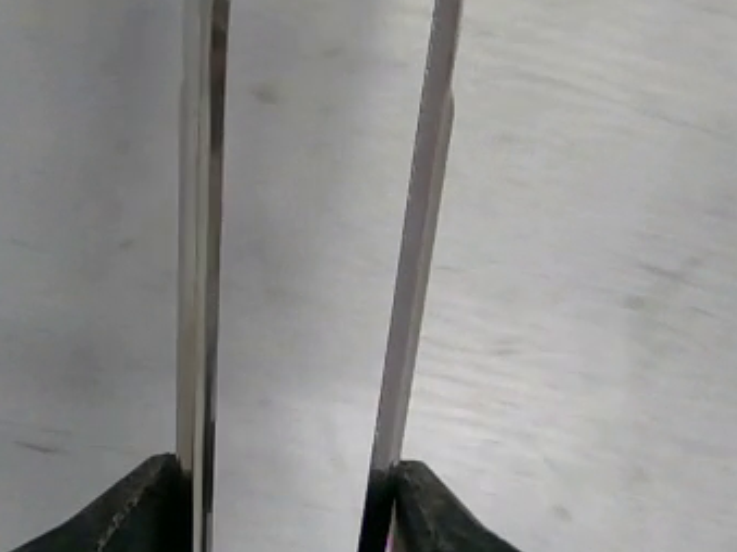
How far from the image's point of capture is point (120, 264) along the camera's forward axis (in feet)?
0.61

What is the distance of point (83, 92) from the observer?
17.6 cm

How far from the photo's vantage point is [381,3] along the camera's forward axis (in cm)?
17.9

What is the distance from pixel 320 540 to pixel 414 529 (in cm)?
9.4

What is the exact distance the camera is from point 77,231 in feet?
0.60

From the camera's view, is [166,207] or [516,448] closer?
[166,207]

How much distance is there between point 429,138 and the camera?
18.6 cm

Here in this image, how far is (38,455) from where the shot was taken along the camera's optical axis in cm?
19.3

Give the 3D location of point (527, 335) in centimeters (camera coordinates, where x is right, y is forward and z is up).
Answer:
(3.7, 20.0, -1.4)

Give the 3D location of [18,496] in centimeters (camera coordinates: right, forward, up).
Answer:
(-8.4, 19.4, -5.2)

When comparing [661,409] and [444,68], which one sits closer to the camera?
[444,68]

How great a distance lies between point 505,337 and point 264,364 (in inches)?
2.20

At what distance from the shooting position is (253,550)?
20.5cm

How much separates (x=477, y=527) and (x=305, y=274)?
9.4 centimetres

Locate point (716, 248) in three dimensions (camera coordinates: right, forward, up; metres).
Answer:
(0.079, 0.200, 0.006)

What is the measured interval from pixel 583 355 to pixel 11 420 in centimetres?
13.4

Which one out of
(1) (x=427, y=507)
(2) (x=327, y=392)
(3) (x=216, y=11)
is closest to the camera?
(1) (x=427, y=507)

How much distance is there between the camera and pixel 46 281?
18.3cm

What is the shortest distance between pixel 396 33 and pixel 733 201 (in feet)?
0.28

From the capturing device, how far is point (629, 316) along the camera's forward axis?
0.20 metres

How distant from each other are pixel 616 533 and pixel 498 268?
0.257 feet

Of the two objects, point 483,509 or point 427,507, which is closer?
point 427,507

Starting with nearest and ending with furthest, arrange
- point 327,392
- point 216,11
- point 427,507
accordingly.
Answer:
1. point 427,507
2. point 216,11
3. point 327,392
